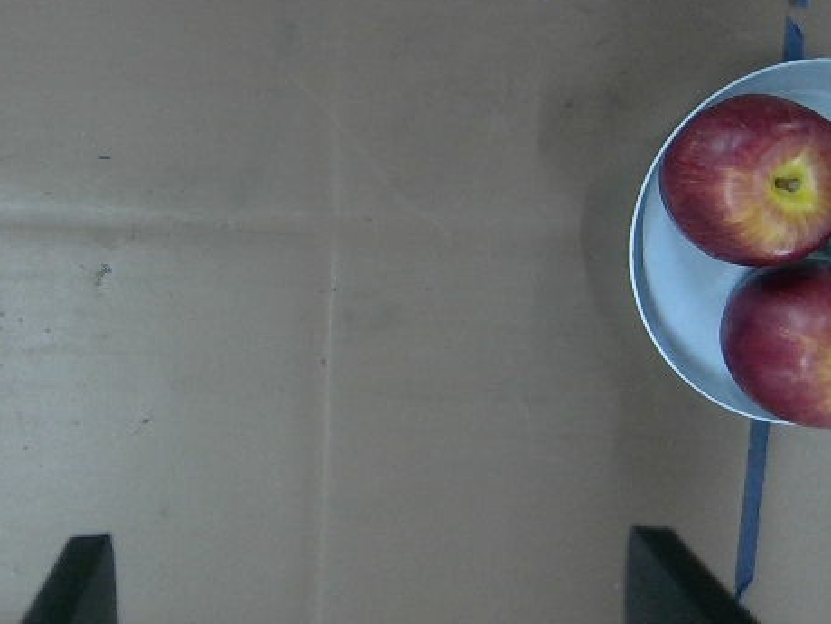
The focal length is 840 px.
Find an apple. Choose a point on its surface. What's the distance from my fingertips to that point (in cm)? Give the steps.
Where the fingertips would meet: at (367, 556), depth ≈ 16.0 cm
Apple: at (759, 174), depth ≈ 35.9 cm
Ahead = object depth − fingertip depth = 35.9 − 16.0 = 19.9 cm
Right of the fingertips ≈ 18.2 cm
Down from the fingertips ≈ -8.9 cm
Total distance = √(ahead² + right² + down²) = √(19.9² + 18.2² + (-8.9)²) = 28.4 cm
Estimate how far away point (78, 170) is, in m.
0.432
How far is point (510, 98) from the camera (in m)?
0.426
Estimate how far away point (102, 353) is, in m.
0.441
